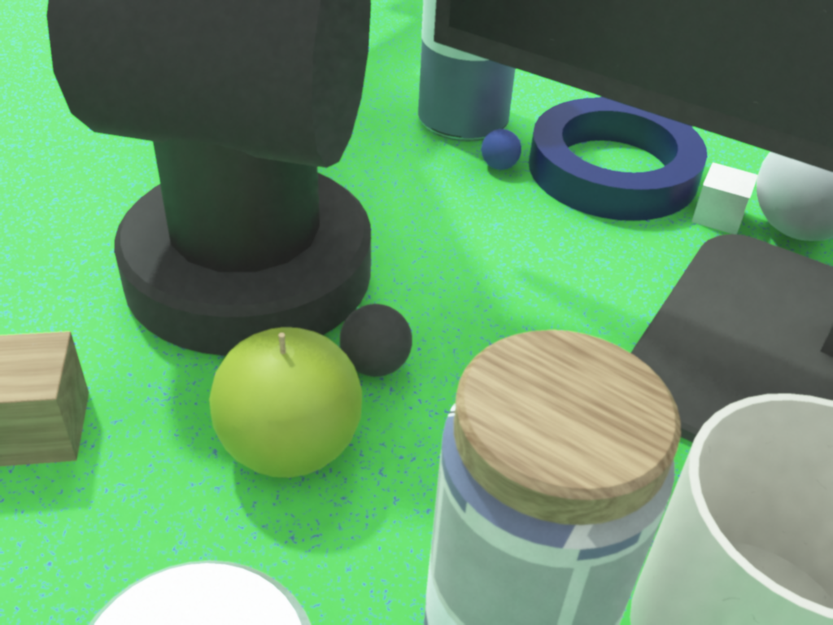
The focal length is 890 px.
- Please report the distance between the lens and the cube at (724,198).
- Roughly 54.1 centimetres from the viewpoint.
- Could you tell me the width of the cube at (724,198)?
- 2.8 centimetres
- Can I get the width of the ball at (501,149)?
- 2.5 centimetres
